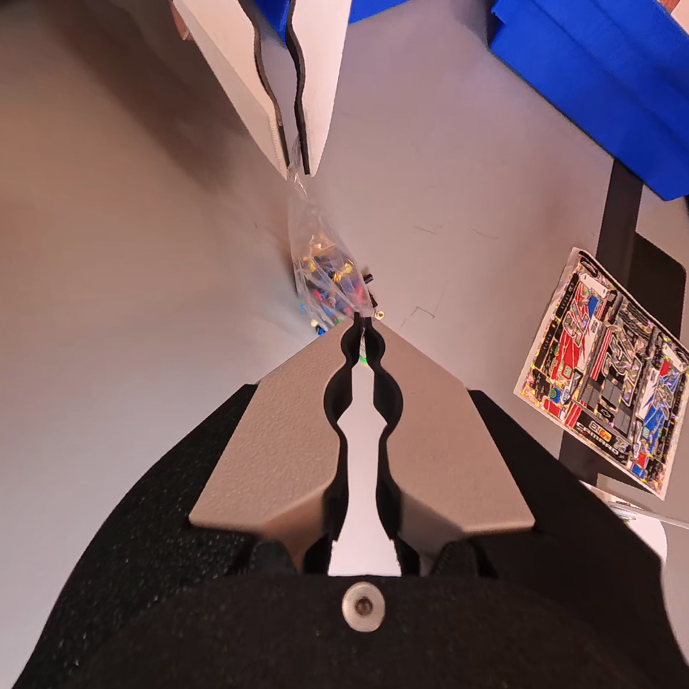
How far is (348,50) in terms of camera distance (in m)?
0.289

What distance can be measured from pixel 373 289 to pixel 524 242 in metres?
0.159

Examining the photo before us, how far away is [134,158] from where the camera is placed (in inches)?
9.04

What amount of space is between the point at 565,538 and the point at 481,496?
0.048 ft

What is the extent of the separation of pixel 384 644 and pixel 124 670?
0.103 ft

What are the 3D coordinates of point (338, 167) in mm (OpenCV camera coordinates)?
(-3, -129, 271)

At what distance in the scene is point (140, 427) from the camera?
0.208 meters

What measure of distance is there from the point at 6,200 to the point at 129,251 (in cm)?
6.1

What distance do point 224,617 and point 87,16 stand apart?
0.328 metres

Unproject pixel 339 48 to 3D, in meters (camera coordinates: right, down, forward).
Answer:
(-0.001, -0.114, 0.143)

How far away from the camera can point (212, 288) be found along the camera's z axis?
0.760ft

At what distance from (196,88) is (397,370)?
0.252 meters

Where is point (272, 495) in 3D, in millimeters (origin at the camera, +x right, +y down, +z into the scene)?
(-13, 29, 69)

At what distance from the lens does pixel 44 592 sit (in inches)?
7.30

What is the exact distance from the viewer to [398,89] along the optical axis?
0.981ft

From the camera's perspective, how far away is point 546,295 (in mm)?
317

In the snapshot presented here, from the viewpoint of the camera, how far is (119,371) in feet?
0.688

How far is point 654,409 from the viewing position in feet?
1.113
